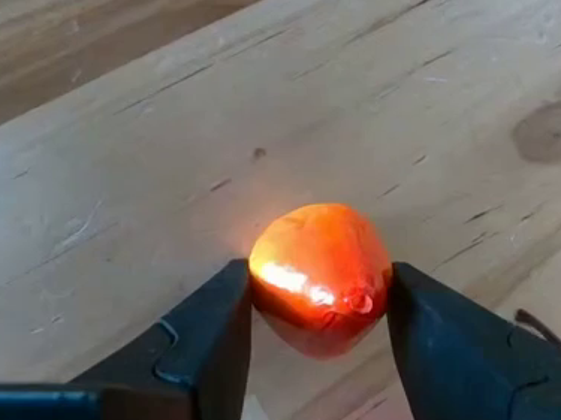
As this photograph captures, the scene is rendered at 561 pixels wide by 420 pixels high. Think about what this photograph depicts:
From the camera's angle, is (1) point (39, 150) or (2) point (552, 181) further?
(2) point (552, 181)

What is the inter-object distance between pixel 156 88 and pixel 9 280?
4.9 cm

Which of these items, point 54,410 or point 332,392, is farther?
point 332,392

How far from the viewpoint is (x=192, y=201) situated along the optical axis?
0.106m

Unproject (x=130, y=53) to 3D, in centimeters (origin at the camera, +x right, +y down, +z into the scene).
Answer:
(-3.1, -3.3, 10.0)

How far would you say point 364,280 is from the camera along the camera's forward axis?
3.39 inches

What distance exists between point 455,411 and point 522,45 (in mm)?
102

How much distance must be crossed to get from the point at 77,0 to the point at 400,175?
0.270 feet

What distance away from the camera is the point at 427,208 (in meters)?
0.124

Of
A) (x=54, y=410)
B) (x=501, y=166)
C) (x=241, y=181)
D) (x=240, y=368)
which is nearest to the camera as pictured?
(x=54, y=410)

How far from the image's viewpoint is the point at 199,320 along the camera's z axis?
74mm

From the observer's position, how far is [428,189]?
0.405ft

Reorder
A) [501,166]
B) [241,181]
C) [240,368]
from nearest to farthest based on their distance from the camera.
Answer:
[240,368]
[241,181]
[501,166]

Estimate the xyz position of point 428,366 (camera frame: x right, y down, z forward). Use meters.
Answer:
(0.024, 0.025, 0.079)

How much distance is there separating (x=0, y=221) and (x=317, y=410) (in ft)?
0.271

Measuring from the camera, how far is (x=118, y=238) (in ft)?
0.332

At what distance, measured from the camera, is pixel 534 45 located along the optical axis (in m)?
0.131

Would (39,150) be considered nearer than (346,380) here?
Yes

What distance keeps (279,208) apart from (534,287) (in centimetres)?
7.8

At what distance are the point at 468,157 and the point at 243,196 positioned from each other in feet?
0.200

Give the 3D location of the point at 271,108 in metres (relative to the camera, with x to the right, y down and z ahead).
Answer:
(-0.002, -0.023, 0.110)

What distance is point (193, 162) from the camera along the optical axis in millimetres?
105

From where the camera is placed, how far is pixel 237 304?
0.082 m
